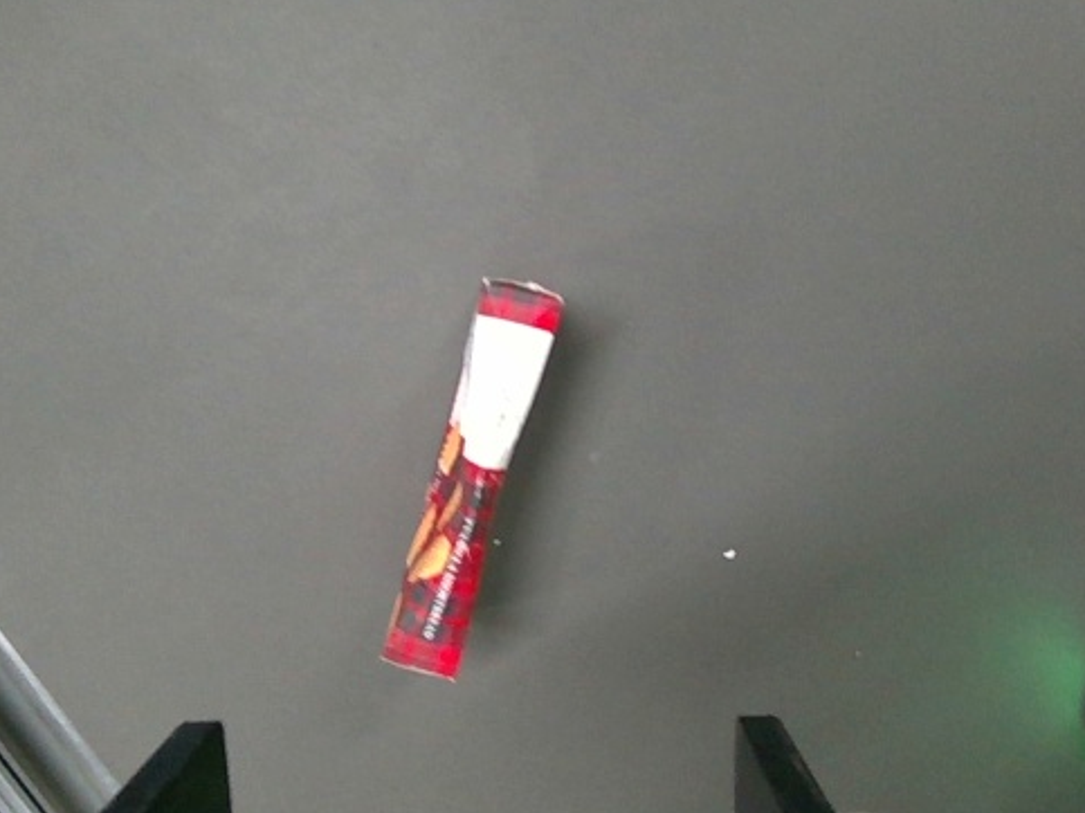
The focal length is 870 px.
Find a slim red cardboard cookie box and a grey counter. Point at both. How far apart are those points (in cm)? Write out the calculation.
Slim red cardboard cookie box: pixel (470, 477), depth ≈ 44.2 cm
Grey counter: pixel (892, 192), depth ≈ 52.7 cm
Offset across the image ≈ 30.2 cm
Depth offset = 52.7 − 44.2 = 8.5 cm
Straight-line distance = √(offset across the image² + depth offset²) = √(30.2² + 8.5²) = 31.4 cm
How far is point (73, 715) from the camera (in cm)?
57.6
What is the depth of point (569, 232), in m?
0.529
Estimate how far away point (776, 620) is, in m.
0.571
